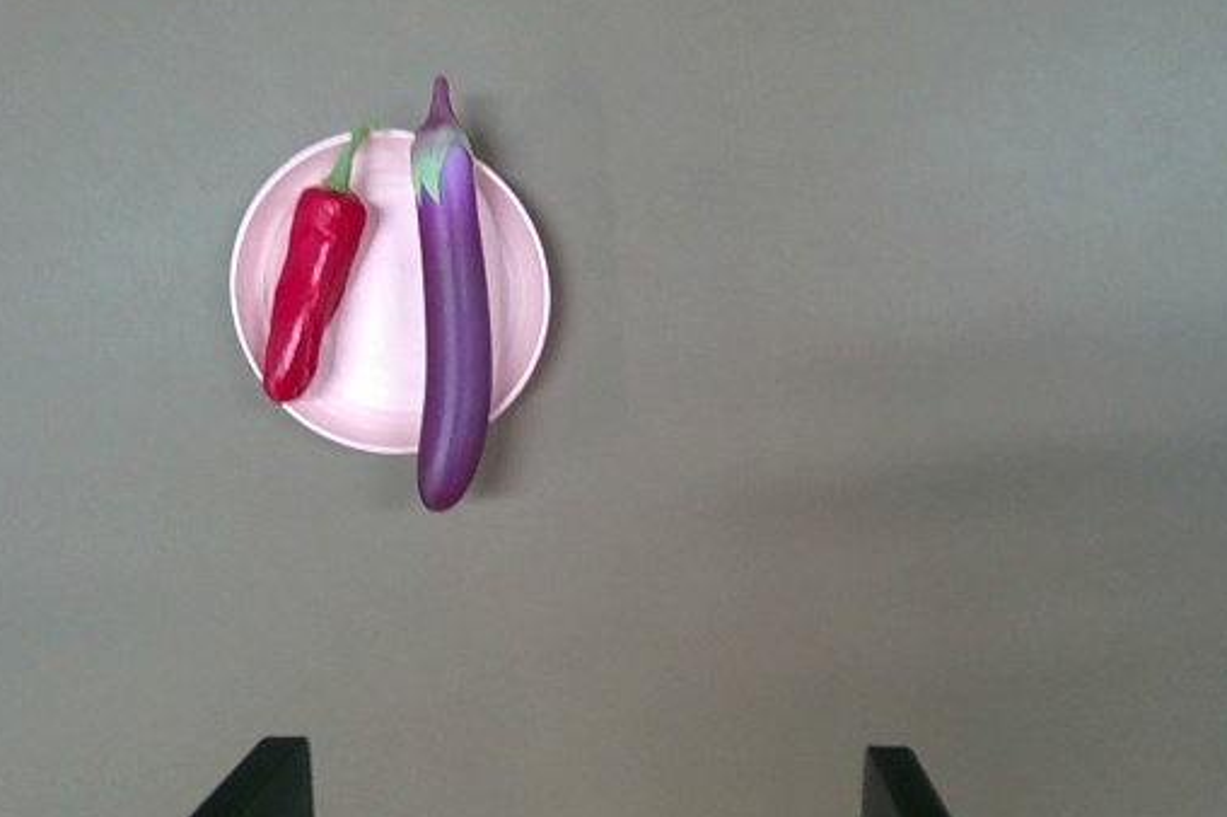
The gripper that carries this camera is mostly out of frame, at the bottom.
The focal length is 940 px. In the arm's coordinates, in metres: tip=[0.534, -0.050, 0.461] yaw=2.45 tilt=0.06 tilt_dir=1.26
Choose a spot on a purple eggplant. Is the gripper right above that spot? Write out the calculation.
Purple eggplant: at (460, 363)
Spot straight below the gripper: (617, 442)
Gap right in the picture ≈ -0.089 m
Gap up in the picture ≈ 0.057 m
Picture right, in the arm's axes = (cos(yaw), sin(yaw)) = (cos(2.45), sin(2.45)) = (-0.770, 0.638)
Picture up, in the arm's axes = (-sin(yaw), cos(yaw)) = (-0.638, -0.770)
Move = gap right · picture right + gap up · picture up = -0.089 · (-0.770, 0.638) + 0.057 · (-0.638, -0.770) = (0.032, -0.101) m
Target = tip + move = (0.534, -0.050) + (0.032, -0.101) = (0.566, -0.151) m
Length of the move = √(0.032² + (-0.101)²) = 0.106 m
Lined up (within 0.02 m)? 0.106 ≥ 0.02, so no
